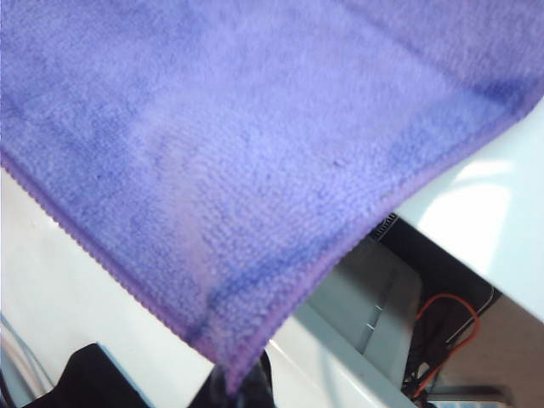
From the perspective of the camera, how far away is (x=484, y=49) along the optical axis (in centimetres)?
12.8

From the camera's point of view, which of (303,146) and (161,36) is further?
(161,36)

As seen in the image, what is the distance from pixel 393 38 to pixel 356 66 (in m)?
0.016

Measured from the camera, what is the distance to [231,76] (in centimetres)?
16.5

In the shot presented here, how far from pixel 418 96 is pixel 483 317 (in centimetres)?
86.9

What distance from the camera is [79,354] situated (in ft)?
0.909

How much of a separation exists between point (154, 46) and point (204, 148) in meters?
0.060

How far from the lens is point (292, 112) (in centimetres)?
15.3

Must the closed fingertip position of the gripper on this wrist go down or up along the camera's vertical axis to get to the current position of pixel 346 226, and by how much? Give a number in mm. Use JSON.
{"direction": "up", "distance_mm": 29}

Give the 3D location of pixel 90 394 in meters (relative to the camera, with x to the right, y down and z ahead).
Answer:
(-0.124, 0.128, 0.259)

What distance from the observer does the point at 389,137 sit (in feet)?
0.454

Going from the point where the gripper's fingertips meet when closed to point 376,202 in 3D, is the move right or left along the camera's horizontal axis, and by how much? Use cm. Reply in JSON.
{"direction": "right", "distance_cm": 4.5}

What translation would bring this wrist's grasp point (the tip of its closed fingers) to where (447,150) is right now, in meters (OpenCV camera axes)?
(0.067, -0.055, 0.037)

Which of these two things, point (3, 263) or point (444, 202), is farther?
point (3, 263)

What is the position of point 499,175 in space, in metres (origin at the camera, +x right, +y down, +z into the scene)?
(0.084, -0.010, 0.147)

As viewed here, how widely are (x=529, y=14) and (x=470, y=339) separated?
870 mm

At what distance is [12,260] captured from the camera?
0.321 m

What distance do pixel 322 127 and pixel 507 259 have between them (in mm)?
87

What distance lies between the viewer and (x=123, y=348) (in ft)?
0.873

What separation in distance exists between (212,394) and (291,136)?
0.325 feet

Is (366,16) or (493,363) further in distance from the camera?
(493,363)

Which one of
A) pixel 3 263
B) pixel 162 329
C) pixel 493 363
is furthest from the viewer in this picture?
pixel 493 363

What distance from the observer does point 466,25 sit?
0.427 ft

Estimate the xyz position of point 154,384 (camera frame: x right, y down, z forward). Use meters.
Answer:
(-0.081, 0.120, 0.256)

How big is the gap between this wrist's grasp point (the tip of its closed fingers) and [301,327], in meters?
0.117

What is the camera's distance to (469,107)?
131 millimetres

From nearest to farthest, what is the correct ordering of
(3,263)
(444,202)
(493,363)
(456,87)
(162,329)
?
1. (456,87)
2. (444,202)
3. (162,329)
4. (3,263)
5. (493,363)
